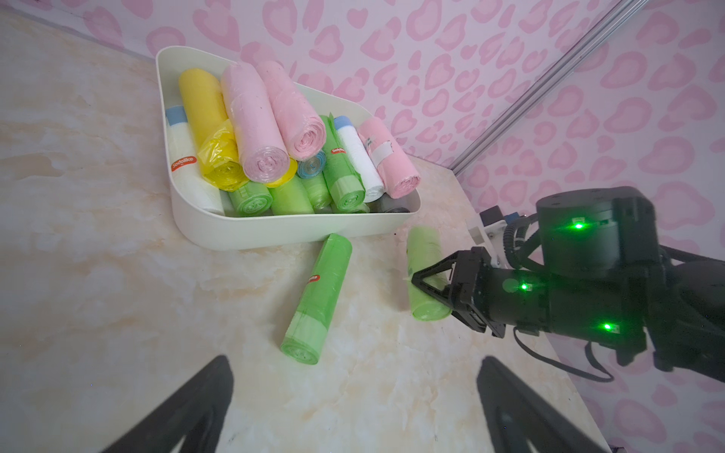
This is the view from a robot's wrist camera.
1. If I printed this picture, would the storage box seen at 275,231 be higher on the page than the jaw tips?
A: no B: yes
B
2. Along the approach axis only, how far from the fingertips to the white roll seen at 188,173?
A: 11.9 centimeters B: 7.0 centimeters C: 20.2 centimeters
C
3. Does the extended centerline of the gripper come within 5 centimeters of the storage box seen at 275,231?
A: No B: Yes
A
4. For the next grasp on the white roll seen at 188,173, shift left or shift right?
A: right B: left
B
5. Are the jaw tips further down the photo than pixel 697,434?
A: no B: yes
A
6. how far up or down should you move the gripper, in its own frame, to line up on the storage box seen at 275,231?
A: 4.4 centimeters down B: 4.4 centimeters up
A
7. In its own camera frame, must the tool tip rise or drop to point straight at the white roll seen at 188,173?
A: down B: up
B
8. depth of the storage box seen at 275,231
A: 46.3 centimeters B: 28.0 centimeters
B
